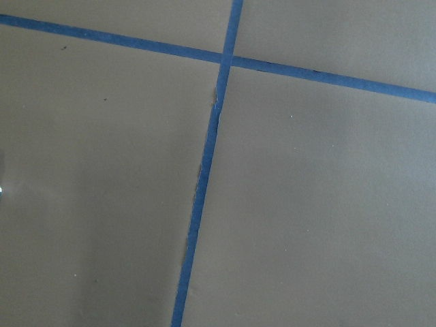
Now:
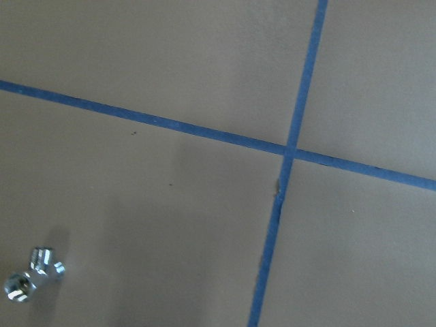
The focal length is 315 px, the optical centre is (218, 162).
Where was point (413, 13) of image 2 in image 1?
out of view
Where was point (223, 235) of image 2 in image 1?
[161, 147]
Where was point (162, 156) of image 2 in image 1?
[94, 70]
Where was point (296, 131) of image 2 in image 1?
[231, 37]
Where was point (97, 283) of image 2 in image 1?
[37, 201]
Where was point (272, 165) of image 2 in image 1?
[209, 74]
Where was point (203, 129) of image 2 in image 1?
[135, 40]
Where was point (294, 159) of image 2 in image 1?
[231, 67]
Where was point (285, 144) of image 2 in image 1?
[221, 51]
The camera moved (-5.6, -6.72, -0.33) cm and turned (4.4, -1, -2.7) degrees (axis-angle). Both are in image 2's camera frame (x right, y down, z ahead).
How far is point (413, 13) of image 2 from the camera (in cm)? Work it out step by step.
Match in image 1: out of view, so can't triangulate
Estimated depth ≈ 33.4 cm
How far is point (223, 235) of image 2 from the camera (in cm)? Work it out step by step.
Match in image 1: (161, 147)
Lens distortion: small
With the camera's turn undone = (161, 147) rotated by (-4.4, 1, 2.7) degrees = (167, 169)
Disparity in y = 169 - 235 = -66 px
Pixels from centre = 169 - 162 = 7 px
Depth = (focal length · move down - pixels from centre · move ahead) / disparity = (315 · (-6.72) - 7 · (-0.33)) / (-66) = (-2116.8 - (-2.31)) / (-66) = -2114.49 / (-66) = 32.0 cm
